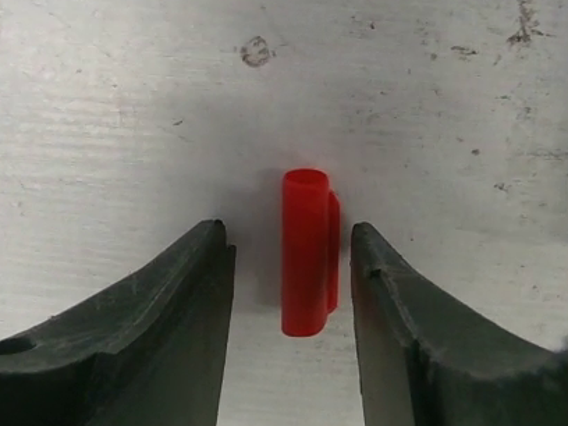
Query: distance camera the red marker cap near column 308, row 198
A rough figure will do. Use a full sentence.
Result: The distance between the lens and the red marker cap near column 308, row 198 is 0.14 meters.
